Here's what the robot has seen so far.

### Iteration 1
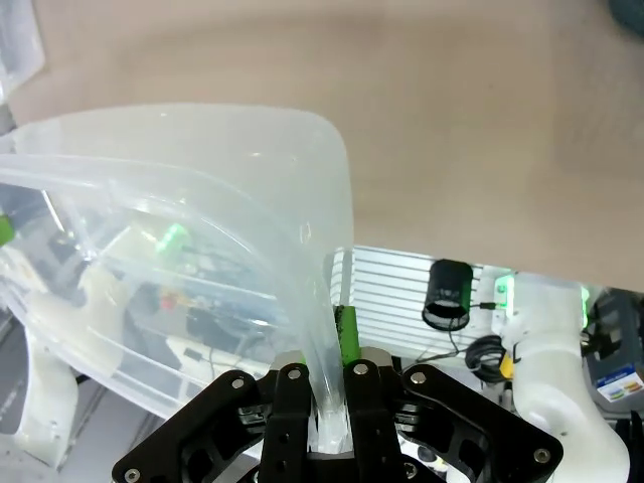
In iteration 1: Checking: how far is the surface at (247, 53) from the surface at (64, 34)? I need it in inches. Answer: approximately 12.1 inches
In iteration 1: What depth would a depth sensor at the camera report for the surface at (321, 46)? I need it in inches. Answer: approximately 11.7 inches

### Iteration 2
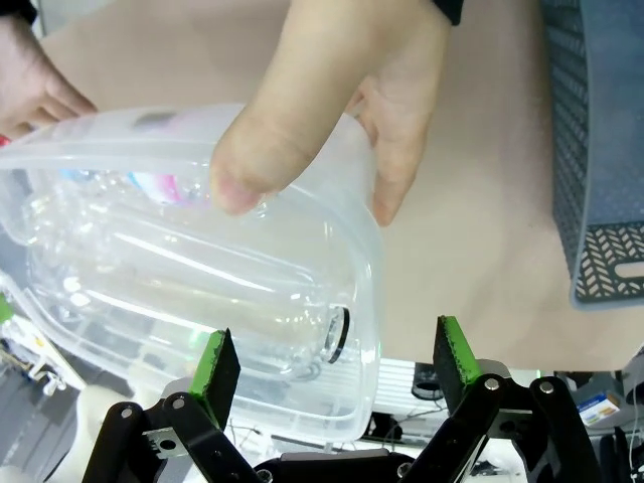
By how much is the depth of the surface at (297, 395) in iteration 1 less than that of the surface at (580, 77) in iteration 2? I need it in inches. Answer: 3.6 inches
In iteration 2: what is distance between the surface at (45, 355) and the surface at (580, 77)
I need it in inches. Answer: approximately 87.7 inches
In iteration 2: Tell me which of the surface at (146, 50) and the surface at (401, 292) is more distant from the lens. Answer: the surface at (401, 292)
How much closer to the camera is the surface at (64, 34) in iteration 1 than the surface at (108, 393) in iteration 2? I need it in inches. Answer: 14.0 inches
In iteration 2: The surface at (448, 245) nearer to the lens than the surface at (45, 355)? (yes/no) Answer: yes
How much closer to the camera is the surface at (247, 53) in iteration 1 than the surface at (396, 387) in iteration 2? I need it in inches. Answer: 23.3 inches
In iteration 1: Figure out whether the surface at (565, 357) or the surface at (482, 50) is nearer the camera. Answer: the surface at (482, 50)
